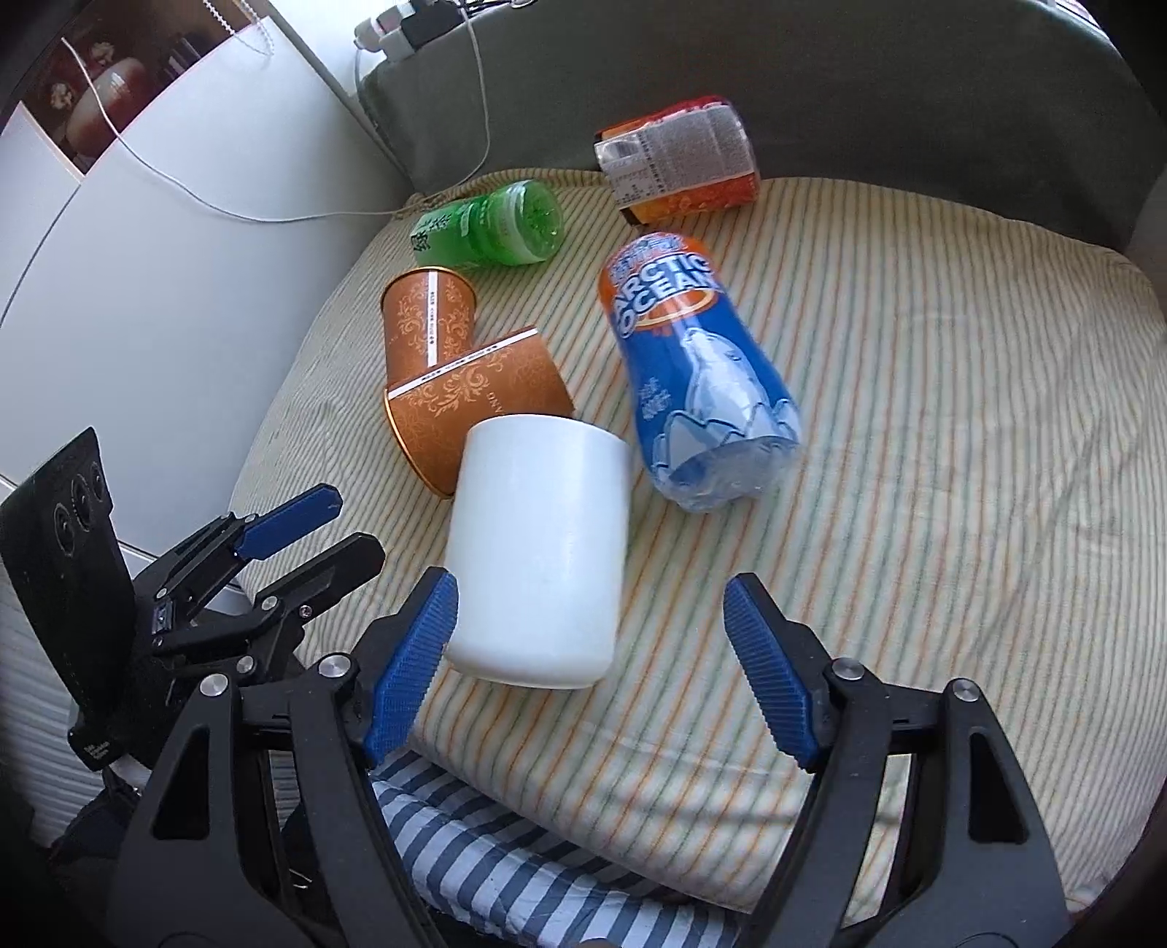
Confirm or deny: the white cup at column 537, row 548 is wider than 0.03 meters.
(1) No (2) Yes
(2) Yes
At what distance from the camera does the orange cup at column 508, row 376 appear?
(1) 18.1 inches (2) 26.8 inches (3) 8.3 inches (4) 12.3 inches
(3) 8.3 inches
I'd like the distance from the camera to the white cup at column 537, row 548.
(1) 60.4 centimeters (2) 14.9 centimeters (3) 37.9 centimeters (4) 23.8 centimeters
(2) 14.9 centimeters
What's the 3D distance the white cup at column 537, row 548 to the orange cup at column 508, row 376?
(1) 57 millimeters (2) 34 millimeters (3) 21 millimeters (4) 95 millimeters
(4) 95 millimeters
